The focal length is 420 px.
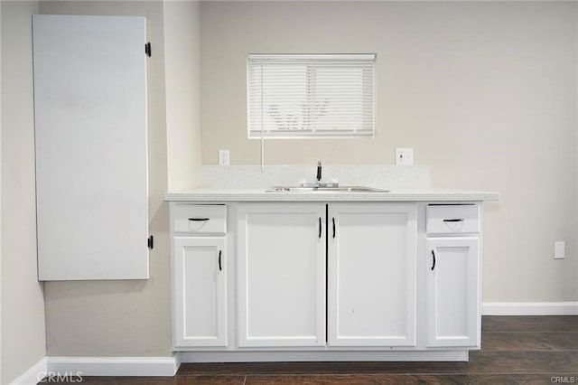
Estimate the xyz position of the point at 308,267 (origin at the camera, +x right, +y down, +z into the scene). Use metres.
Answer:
(0.10, 0.38, 2.12)

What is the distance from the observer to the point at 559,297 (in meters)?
2.96

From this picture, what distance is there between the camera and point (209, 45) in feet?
9.27

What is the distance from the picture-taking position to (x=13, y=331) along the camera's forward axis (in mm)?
1851

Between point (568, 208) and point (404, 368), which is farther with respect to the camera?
point (568, 208)

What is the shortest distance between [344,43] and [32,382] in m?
2.62

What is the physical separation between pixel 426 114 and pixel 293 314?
1645mm

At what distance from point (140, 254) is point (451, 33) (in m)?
2.42

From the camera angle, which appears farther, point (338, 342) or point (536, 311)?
point (536, 311)

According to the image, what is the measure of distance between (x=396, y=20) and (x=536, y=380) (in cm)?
227

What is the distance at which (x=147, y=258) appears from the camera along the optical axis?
207cm

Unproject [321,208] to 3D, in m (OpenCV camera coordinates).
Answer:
(0.17, 0.08, 2.11)

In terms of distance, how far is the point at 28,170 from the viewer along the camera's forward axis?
77.1 inches

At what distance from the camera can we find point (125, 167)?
203 cm

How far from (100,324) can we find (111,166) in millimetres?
793

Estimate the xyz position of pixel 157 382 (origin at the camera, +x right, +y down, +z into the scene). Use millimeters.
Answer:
(-639, 925, 2047)

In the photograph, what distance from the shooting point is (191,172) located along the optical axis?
259 centimetres

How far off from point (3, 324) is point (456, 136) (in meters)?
2.77

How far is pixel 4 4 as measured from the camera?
5.91 ft

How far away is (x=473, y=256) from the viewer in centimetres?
211

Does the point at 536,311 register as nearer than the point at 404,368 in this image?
No
